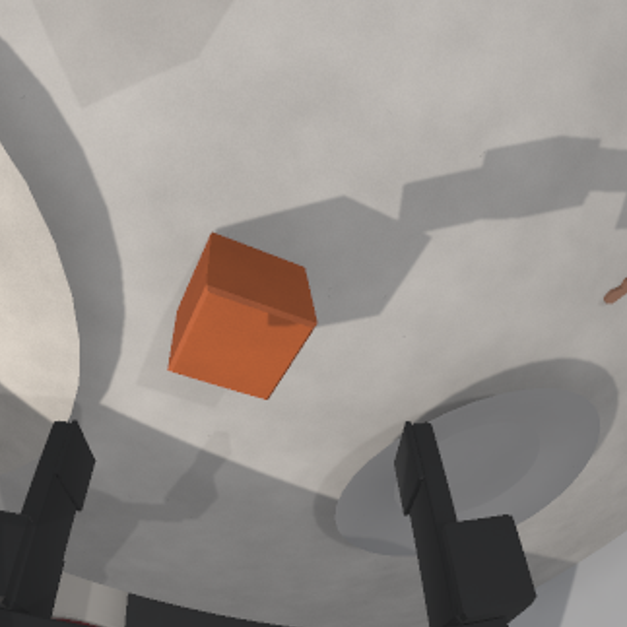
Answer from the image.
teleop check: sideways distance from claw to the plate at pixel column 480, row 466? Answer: That's 13.3 centimeters right.
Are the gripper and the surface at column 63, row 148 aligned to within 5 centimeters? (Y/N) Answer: N
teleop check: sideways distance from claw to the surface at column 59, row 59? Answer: Close to 6.1 centimeters left.
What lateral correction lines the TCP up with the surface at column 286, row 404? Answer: 1.4 centimeters right or so.
